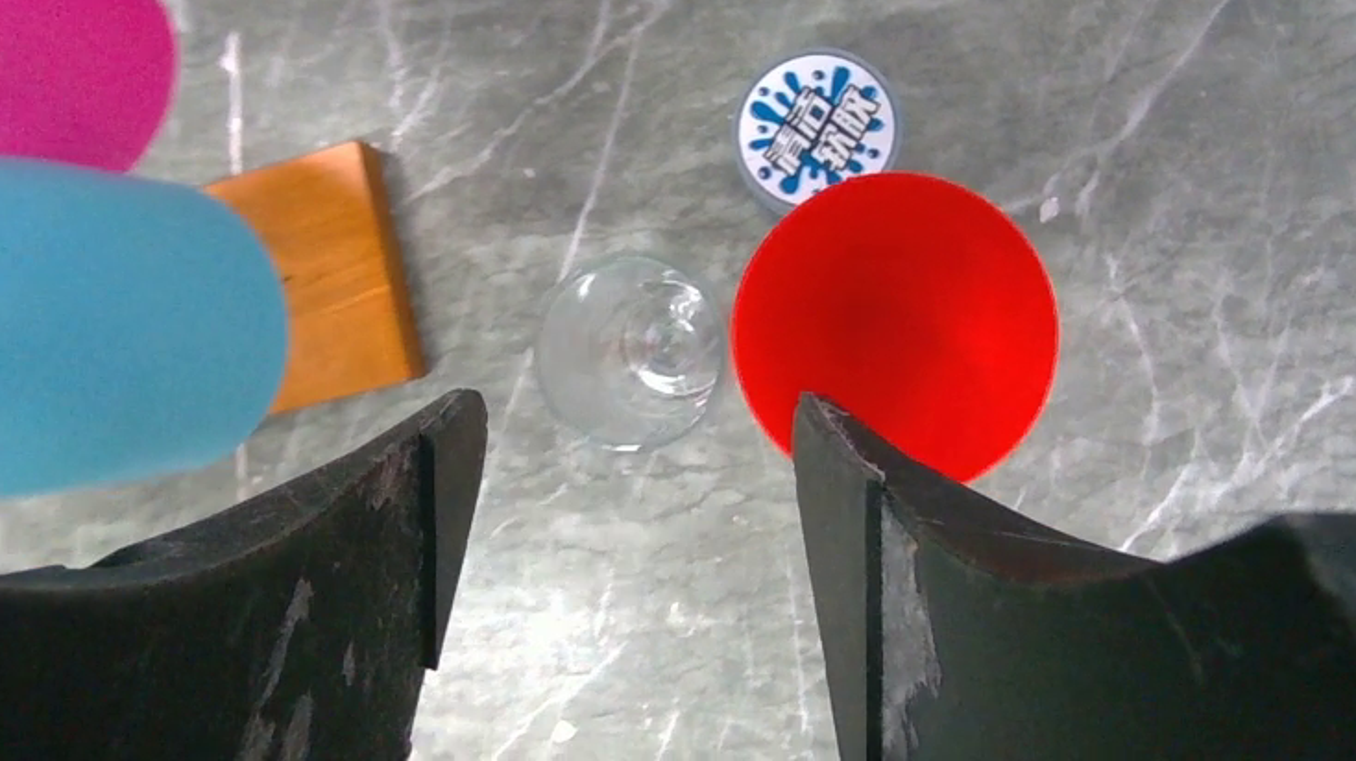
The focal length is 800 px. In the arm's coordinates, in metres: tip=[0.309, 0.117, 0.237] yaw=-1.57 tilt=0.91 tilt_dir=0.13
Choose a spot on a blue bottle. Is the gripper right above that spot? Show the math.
Blue bottle: pixel (80, 318)
Spot straight below the gripper: (736, 368)
Error right in the image ~ -0.116 m
Error up in the image ~ 0.018 m
Image right, in the arm's axes = (cos(yaw), sin(yaw)) = (cos(-1.57), sin(-1.57)) = (0.001, -1.000)
Image up, in the arm's axes = (-sin(yaw), cos(yaw)) = (1.000, 0.001)
Move = error right * image right + error up * image up = -0.116 * (0.001, -1.000) + 0.018 * (1.000, 0.001) = (0.018, 0.116) m
New position = tip + move = (0.309, 0.117) + (0.018, 0.116) = (0.327, 0.233) m
Distance to move = sqrt(0.018**2 + 0.116**2) = 0.117 m
Lined up (within 0.02 m)? 0.117 >= 0.02, so no
